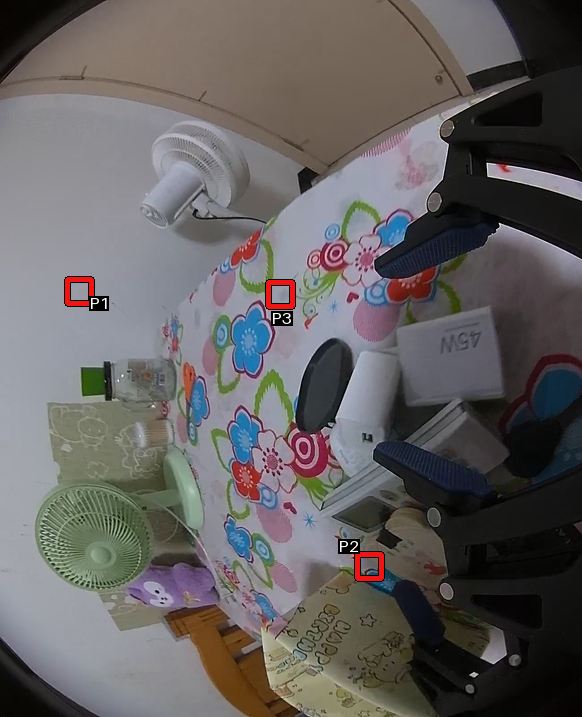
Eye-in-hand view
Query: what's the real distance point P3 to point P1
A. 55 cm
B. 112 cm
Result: A
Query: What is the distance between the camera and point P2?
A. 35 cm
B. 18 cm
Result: B
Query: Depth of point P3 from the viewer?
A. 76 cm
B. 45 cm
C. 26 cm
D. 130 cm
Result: C
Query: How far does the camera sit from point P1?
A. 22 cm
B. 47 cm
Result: B
